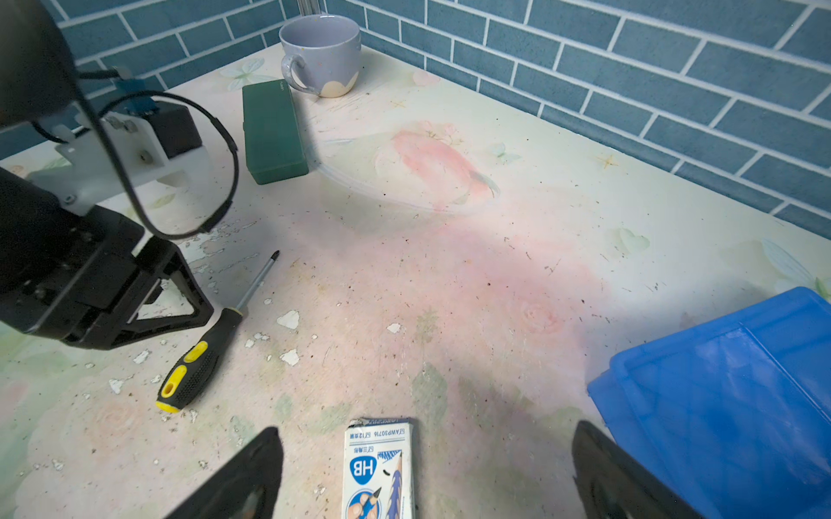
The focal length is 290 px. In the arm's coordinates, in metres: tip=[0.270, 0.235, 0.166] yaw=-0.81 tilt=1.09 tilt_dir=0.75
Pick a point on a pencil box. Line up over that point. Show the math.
Pencil box: at (380, 471)
Spot straight below the gripper: (416, 468)
Error right in the image ≈ -0.025 m
Error up in the image ≈ -0.003 m
Image right, in the arm's axes = (cos(yaw), sin(yaw)) = (cos(-0.81), sin(-0.81)) = (0.689, -0.724)
Image up, in the arm's axes = (-sin(yaw), cos(yaw)) = (0.724, 0.689)
Move = error right × image right + error up × image up = -0.025 × (0.689, -0.724) + (-0.003) × (0.724, 0.689) = (-0.019, 0.016) m
Target = tip + move = (0.270, 0.235) + (-0.019, 0.016) = (0.251, 0.251) m
Distance to move = √((-0.019)² + 0.016²) = 0.025 m
Lined up before moving (within 0.02 m)? 0.025 ≥ 0.02, so no
